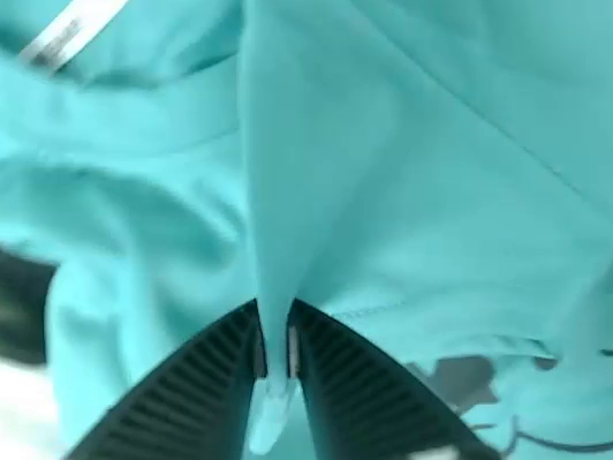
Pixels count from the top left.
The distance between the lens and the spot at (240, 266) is 159 millimeters.
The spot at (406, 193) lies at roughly 151 millimeters from the camera.
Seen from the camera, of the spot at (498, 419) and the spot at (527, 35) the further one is the spot at (498, 419).
